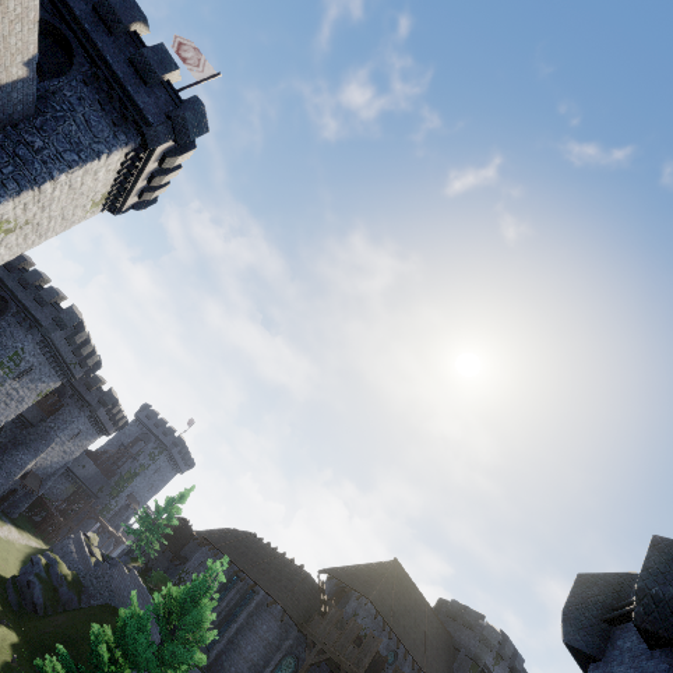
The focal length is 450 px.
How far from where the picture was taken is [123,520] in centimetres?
7924

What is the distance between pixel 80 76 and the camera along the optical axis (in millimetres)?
17199

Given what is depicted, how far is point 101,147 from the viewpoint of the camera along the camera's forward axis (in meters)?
17.6

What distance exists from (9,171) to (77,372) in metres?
33.4

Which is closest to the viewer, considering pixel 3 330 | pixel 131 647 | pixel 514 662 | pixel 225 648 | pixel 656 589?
pixel 656 589

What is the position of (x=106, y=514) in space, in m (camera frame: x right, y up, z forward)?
(-38.65, -29.21, 74.17)

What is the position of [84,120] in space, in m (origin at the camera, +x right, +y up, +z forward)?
(-10.75, 9.21, 17.22)

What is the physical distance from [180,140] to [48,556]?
41.1m

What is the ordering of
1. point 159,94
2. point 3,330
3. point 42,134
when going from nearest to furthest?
1. point 42,134
2. point 159,94
3. point 3,330

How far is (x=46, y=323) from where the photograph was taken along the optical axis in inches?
1433

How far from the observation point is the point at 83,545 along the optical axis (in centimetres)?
4957

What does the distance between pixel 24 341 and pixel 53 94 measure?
26.4 m

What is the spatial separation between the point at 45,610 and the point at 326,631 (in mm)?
22862

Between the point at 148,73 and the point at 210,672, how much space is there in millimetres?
36978

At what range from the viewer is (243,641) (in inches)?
1284

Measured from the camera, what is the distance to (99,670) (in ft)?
48.8

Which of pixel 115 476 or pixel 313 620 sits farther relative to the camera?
pixel 115 476

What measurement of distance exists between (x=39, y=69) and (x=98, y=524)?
69977 millimetres

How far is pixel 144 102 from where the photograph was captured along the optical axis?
18.3 meters

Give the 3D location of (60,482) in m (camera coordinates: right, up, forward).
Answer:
(-40.15, -20.77, 63.27)

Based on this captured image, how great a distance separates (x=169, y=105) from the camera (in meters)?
19.0

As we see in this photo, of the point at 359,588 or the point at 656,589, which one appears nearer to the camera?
the point at 656,589
